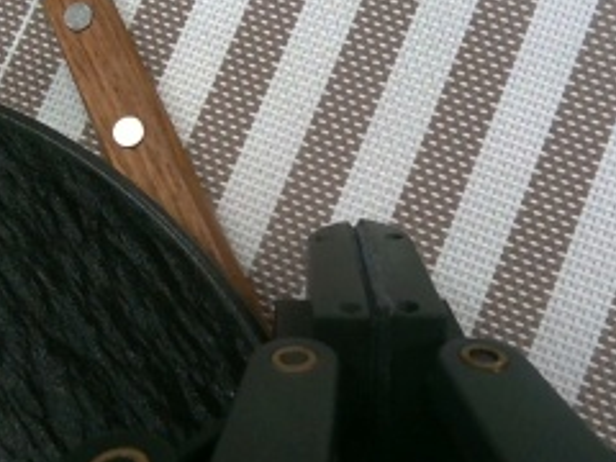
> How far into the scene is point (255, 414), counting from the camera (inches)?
Maybe 2.3 in.
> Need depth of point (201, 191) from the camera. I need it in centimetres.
Looks like 10.9 cm.
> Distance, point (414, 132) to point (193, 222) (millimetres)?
I'd say 47 mm.
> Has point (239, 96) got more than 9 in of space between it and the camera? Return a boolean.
false
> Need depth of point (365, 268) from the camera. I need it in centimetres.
That's 8.3 cm.
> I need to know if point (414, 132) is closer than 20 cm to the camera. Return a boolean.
true
